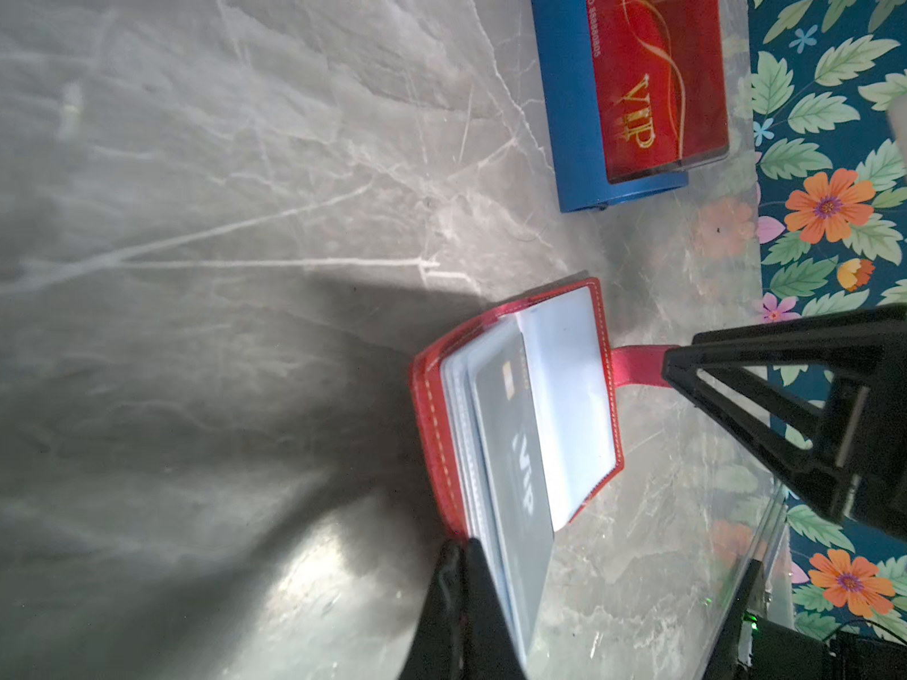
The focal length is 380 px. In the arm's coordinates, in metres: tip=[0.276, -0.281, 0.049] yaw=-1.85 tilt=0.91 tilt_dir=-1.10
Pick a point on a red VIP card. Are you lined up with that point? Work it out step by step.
Red VIP card: at (660, 88)
Spot straight below the gripper: (393, 518)
Error right in the picture ~ 0.103 m
Error up in the picture ~ 0.163 m
Picture right, in the arm's axes = (cos(yaw), sin(yaw)) = (cos(-1.85), sin(-1.85)) = (-0.276, -0.961)
Picture up, in the arm's axes = (-sin(yaw), cos(yaw)) = (0.961, -0.276)
Move = error right * picture right + error up * picture up = 0.103 * (-0.276, -0.961) + 0.163 * (0.961, -0.276) = (0.128, -0.144) m
New position = tip + move = (0.276, -0.281) + (0.128, -0.144) = (0.404, -0.425) m
Distance to move = sqrt(0.128**2 + (-0.144)**2) = 0.193 m
Lined up (within 0.02 m)? 0.193 >= 0.02, so no
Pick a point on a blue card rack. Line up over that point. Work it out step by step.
Blue card rack: at (573, 106)
Spot straight below the gripper: (393, 518)
Error right in the picture ~ 0.080 m
Error up in the picture ~ 0.159 m
Picture right, in the arm's axes = (cos(yaw), sin(yaw)) = (cos(-1.85), sin(-1.85)) = (-0.276, -0.961)
Picture up, in the arm's axes = (-sin(yaw), cos(yaw)) = (0.961, -0.276)
Move = error right * picture right + error up * picture up = 0.080 * (-0.276, -0.961) + 0.159 * (0.961, -0.276) = (0.131, -0.121) m
New position = tip + move = (0.276, -0.281) + (0.131, -0.121) = (0.407, -0.402) m
Distance to move = sqrt(0.131**2 + (-0.121)**2) = 0.178 m
Already lined up (within 0.02 m)? 0.178 >= 0.02, so no
